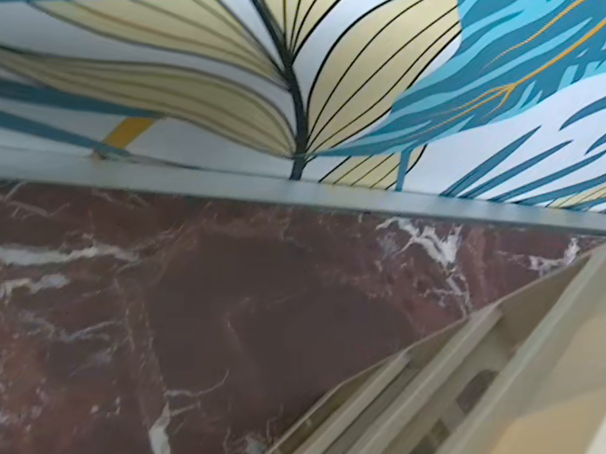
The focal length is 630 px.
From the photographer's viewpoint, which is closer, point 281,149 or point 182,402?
point 182,402

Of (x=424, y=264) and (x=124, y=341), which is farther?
(x=424, y=264)

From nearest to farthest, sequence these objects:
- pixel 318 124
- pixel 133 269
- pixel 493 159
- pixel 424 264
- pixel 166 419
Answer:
pixel 166 419
pixel 133 269
pixel 318 124
pixel 424 264
pixel 493 159

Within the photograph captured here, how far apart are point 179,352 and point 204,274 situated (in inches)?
2.18

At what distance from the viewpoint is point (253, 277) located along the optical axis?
44.9cm

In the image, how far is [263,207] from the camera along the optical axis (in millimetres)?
478

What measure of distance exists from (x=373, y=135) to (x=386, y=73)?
7.2 centimetres

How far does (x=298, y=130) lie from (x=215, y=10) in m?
0.134

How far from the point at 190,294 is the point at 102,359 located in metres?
0.071

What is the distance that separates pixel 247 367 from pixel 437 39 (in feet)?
0.787

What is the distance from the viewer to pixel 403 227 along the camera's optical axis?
21.42 inches

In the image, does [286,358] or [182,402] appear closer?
[182,402]

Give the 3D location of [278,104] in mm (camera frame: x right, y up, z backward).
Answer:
(-17, 80, -442)

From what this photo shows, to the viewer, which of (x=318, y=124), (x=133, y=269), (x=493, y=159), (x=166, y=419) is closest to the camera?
(x=166, y=419)

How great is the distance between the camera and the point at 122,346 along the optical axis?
38.1 centimetres

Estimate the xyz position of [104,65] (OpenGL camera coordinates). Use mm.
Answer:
(-117, 89, -373)

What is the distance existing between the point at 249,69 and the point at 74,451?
23.7 centimetres

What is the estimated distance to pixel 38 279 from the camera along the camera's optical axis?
0.375 meters

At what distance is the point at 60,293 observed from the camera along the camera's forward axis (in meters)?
0.377

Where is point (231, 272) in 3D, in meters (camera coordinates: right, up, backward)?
(-0.050, -0.030, -0.441)

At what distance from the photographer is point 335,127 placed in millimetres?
480

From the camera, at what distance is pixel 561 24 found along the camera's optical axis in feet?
1.408

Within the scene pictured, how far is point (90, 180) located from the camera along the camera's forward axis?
16.48 inches
